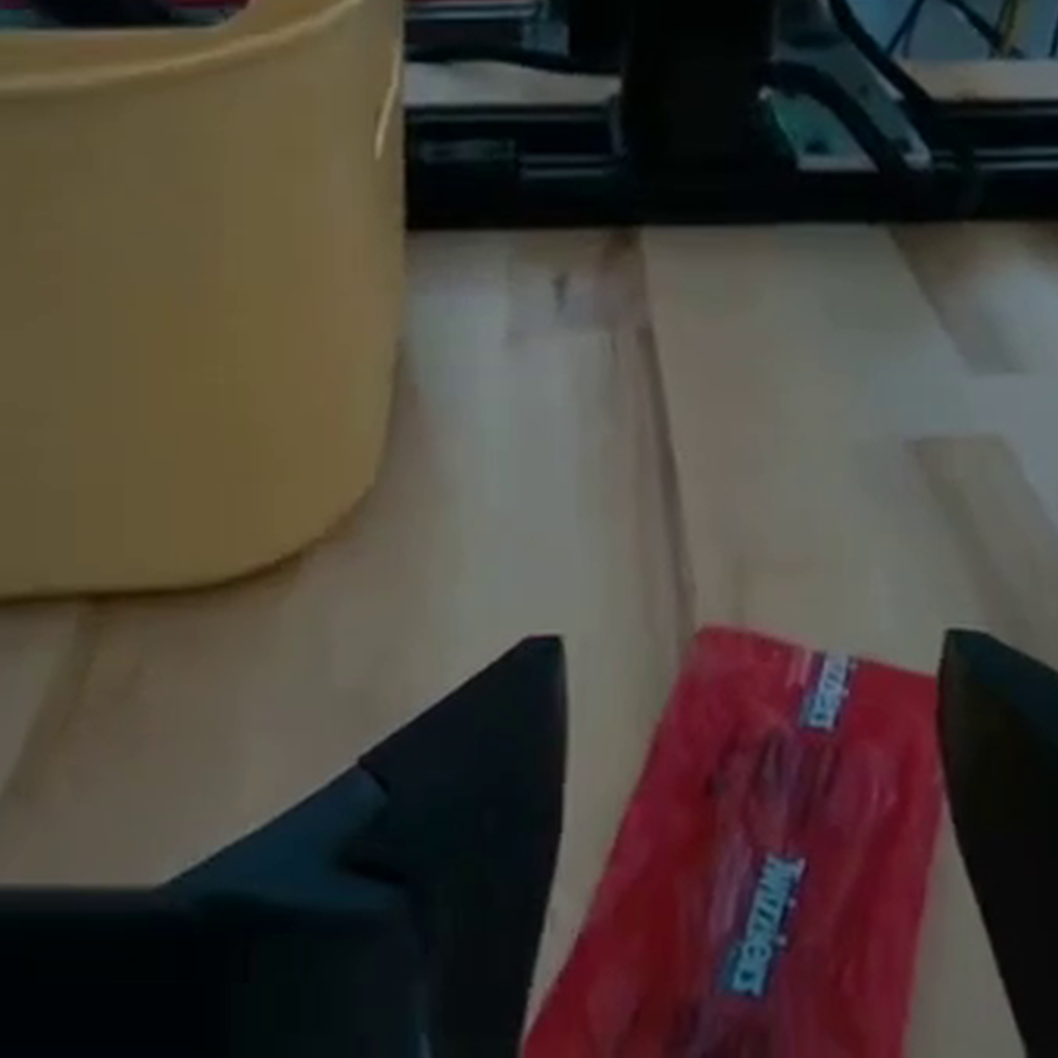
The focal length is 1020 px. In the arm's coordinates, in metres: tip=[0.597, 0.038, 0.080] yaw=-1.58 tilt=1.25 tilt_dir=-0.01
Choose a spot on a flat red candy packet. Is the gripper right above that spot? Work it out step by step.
Flat red candy packet: pixel (766, 841)
Going straight down, the gripper lands at: (705, 1017)
Offset right in the picture ≈ 0.013 m
Offset up in the picture ≈ 0.031 m
Picture right, in the arm's axes = (cos(yaw), sin(yaw)) = (cos(-1.58), sin(-1.58)) = (-0.009, -1.000)
Picture up, in the arm's axes = (-sin(yaw), cos(yaw)) = (1.000, -0.009)
Move = offset right * picture right + offset up * picture up = 0.013 * (-0.009, -1.000) + 0.031 * (1.000, -0.009) = (0.031, -0.013) m
Goal = tip + move = (0.597, 0.038) + (0.031, -0.013) = (0.628, 0.025) m
Length of the move = sqrt(0.031^2 + (-0.013)^2) = 0.034 m
Lined up (within 0.02 m)? 0.034 >= 0.02, so no
